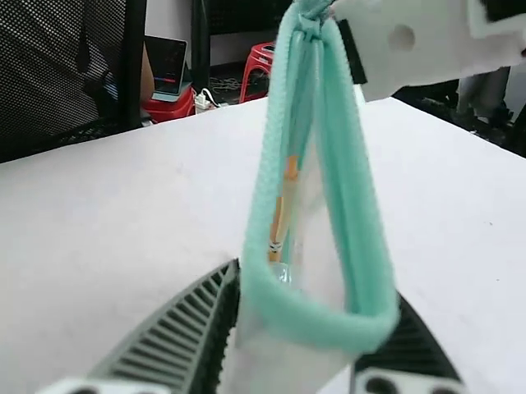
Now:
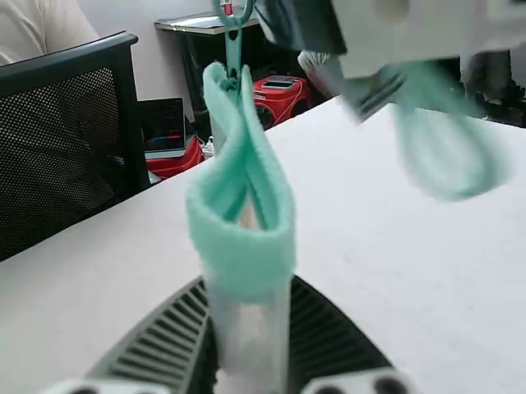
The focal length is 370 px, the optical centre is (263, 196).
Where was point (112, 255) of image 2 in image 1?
[98, 185]
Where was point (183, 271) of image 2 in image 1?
[165, 213]
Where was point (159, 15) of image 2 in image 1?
out of view
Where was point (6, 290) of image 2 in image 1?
out of view
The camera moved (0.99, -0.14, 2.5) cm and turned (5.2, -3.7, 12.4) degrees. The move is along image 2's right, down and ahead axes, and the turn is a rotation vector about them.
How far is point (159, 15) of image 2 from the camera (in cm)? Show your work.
Match in image 1: out of view, so can't triangulate
Depth ≈ 233.7 cm
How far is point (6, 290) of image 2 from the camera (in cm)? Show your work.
Match in image 1: out of view, so can't triangulate
Depth ≈ 35.6 cm
